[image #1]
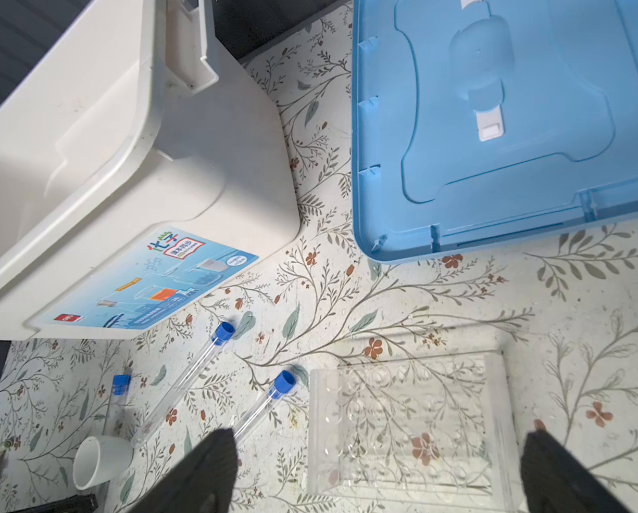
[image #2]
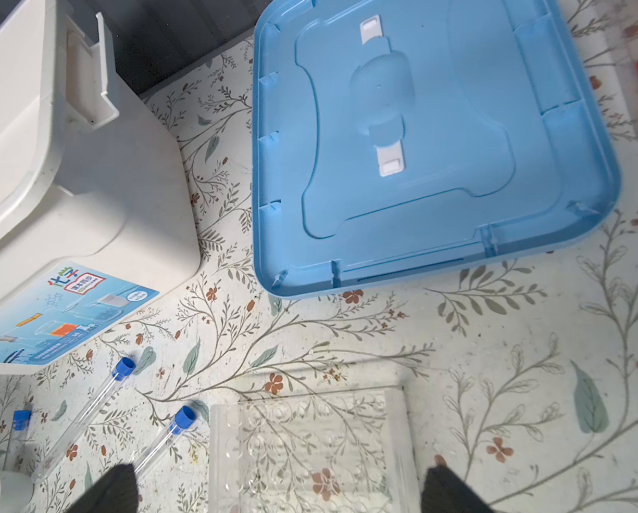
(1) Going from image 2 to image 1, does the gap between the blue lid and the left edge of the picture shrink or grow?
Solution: grow
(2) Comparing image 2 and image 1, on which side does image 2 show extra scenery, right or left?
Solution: right
